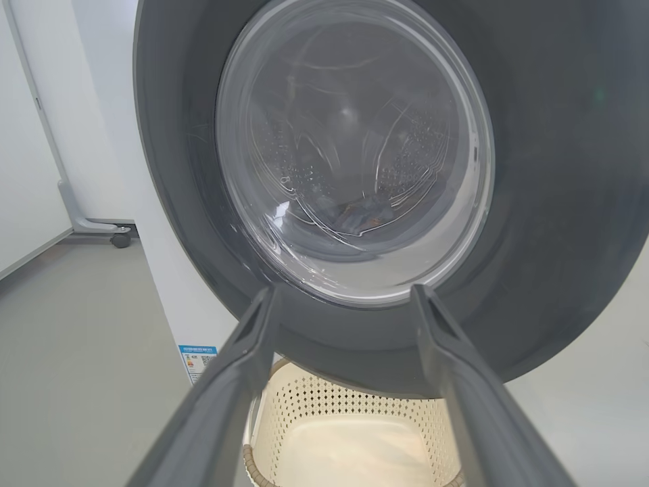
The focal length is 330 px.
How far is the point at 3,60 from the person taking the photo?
0.76 meters

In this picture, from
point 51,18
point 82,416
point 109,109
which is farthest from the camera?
point 51,18

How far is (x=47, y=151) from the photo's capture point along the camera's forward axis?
90.1cm

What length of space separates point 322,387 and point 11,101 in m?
0.99

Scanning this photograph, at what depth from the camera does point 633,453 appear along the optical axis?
53.1cm

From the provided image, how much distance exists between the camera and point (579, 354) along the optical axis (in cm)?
74.3

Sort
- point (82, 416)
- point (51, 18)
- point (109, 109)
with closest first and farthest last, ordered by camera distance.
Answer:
point (109, 109) → point (82, 416) → point (51, 18)

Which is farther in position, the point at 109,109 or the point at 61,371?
the point at 61,371

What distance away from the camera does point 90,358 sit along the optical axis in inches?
22.93

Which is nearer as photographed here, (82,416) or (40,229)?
(82,416)

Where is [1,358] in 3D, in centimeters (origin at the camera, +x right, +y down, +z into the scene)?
(-56.6, 20.1, 55.8)

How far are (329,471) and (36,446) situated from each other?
0.41m

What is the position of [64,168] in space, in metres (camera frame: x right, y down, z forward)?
(-0.736, -0.214, 0.944)

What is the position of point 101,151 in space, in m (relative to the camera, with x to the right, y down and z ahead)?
(-0.605, -0.251, 0.910)

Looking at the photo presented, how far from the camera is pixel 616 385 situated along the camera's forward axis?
67.0 cm

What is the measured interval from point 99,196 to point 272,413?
0.85 m

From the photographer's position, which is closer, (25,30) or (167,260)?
(167,260)

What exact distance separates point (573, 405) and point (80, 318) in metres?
1.02

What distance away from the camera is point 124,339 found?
0.63 m

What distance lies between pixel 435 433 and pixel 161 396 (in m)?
0.43

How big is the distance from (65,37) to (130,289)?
611 millimetres

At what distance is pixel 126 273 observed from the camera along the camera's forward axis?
0.82 meters

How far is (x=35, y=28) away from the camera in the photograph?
774 millimetres
